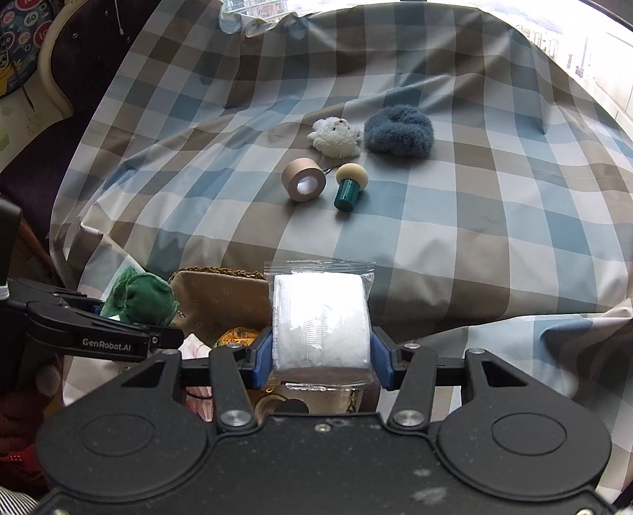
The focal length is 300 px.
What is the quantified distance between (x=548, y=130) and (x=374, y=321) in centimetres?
48.1

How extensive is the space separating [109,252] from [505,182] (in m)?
0.54

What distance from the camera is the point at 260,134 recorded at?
45.6 centimetres

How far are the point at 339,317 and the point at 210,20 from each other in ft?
2.52

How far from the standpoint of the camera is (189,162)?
455 mm

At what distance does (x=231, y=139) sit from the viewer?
1.524 feet

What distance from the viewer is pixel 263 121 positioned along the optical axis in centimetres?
49.4

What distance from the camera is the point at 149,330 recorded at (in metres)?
0.17

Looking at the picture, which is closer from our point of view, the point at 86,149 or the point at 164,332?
the point at 164,332

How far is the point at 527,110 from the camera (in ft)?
1.30

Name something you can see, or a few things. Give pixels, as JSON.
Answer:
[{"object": "clear-bagged white cotton pack", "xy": [321, 320]}]

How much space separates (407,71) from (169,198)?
18.79 inches

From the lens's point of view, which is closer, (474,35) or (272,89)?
(474,35)

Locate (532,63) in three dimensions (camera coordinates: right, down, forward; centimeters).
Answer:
(42.3, -40.0, 38.0)

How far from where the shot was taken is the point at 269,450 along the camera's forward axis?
51mm

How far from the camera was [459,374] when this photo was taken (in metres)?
0.09

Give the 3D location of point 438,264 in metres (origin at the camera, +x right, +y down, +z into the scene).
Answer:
(0.113, 0.003, 0.276)
